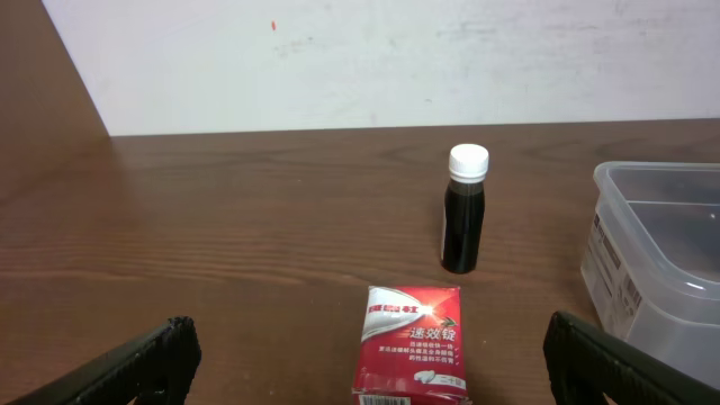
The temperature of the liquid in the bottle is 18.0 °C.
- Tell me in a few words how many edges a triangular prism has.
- Nine edges
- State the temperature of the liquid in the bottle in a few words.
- 18.0 °C
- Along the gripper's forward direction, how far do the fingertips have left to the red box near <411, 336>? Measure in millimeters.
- About 85 mm.
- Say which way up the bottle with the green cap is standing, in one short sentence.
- The bottle is standing upright, but its cap is white, not green.
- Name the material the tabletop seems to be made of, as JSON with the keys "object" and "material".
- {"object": "tabletop", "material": "wood or wood-look laminate"}
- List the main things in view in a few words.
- Red box, dark bottle, clear container, gripper fingers, brown table, pale wall
